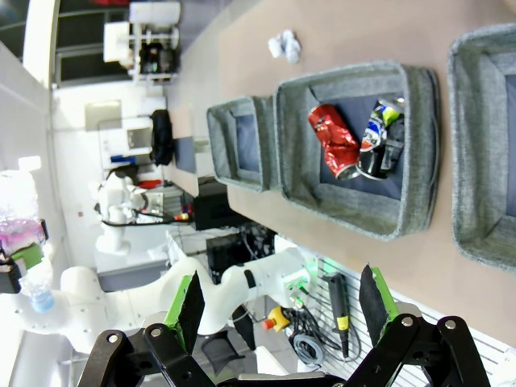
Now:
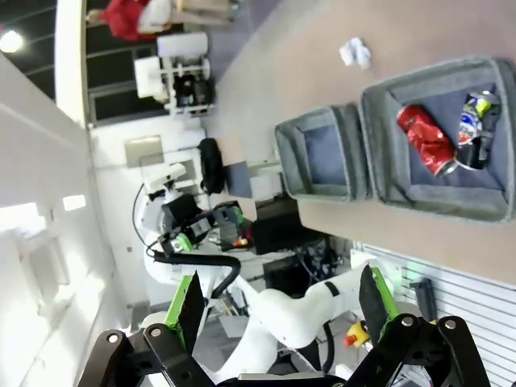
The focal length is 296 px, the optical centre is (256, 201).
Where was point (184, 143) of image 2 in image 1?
[143, 109]
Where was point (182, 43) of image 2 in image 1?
[155, 11]
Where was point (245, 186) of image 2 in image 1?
[190, 161]
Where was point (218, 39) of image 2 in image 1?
[190, 9]
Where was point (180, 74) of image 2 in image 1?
[148, 41]
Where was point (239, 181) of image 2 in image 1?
[185, 156]
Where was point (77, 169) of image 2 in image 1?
[36, 130]
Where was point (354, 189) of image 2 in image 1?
[268, 179]
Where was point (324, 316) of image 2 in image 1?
[238, 301]
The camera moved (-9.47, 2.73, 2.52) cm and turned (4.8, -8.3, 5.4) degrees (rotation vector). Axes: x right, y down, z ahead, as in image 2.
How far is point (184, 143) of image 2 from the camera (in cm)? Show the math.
Same point in image 1: (143, 109)
Lens distortion: too large to triangulate
Estimated depth ~ 611.6 cm
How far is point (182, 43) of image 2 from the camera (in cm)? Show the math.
Same point in image 1: (155, 11)
Lens distortion: too large to triangulate
Estimated depth ~ 453.5 cm
